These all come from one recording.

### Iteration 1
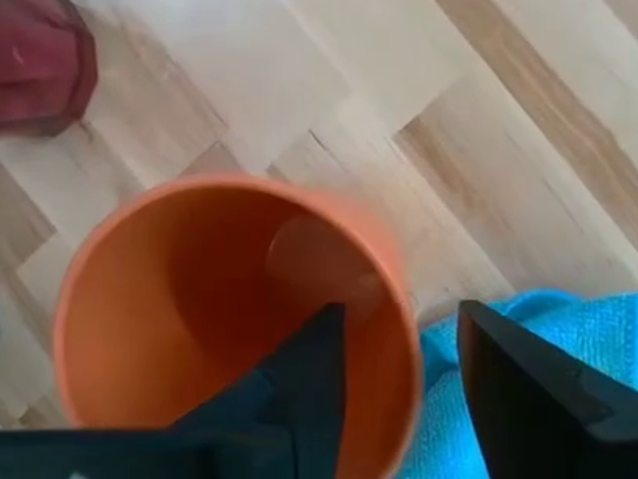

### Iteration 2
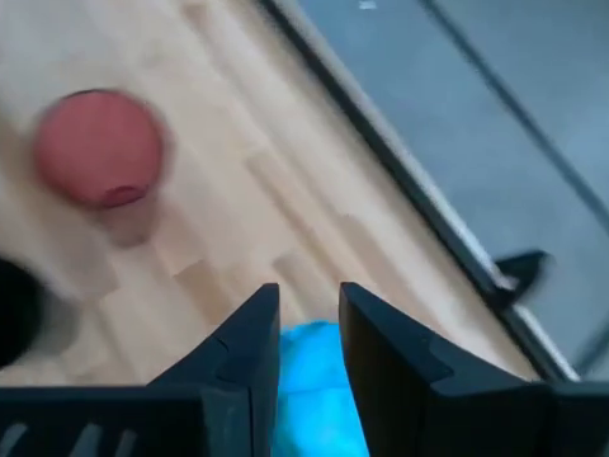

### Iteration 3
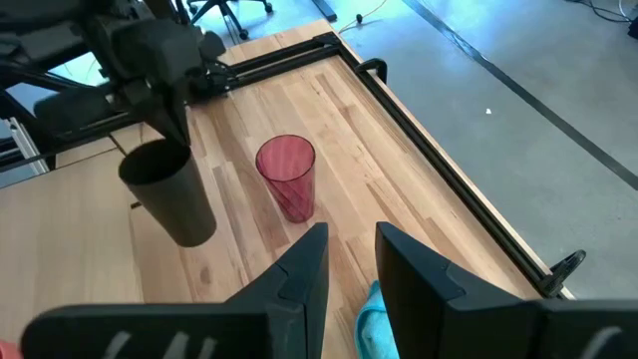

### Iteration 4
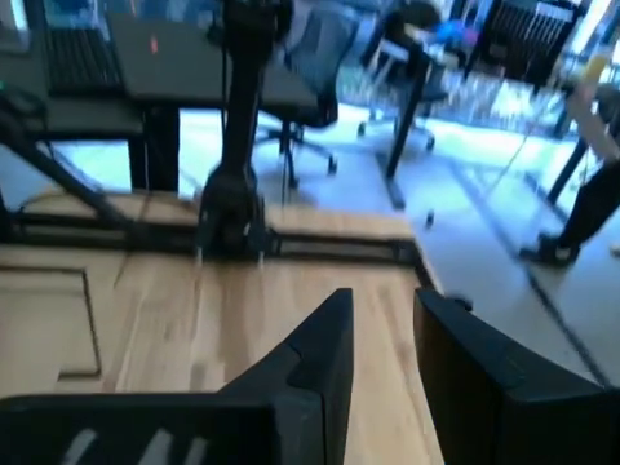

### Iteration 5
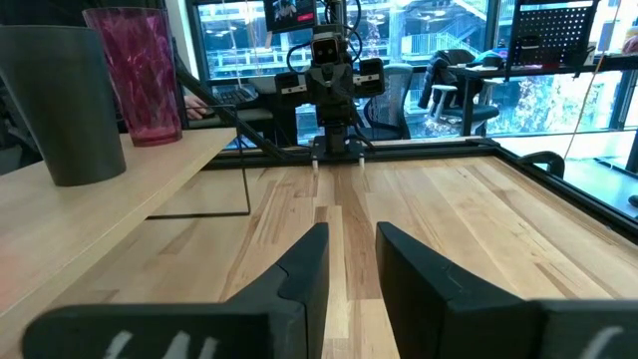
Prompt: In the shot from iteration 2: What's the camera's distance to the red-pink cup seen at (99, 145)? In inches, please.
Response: 11

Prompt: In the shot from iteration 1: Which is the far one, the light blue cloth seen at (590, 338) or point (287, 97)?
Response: point (287, 97)

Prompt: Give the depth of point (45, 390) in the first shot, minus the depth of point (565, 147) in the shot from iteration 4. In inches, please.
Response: -149

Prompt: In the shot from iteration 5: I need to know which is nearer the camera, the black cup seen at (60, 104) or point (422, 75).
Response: black cup seen at (60, 104)

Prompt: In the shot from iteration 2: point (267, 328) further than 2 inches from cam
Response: yes

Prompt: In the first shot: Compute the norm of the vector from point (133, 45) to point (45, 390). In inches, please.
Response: 6

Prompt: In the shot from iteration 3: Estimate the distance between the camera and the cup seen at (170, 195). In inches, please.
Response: 14

